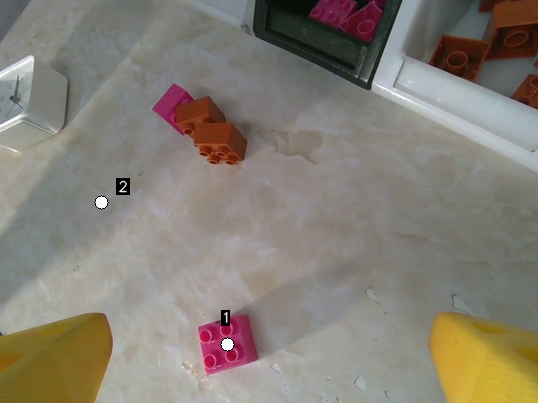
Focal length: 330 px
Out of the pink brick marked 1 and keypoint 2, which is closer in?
the pink brick marked 1
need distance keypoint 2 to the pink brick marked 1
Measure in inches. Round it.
approx. 8 inches
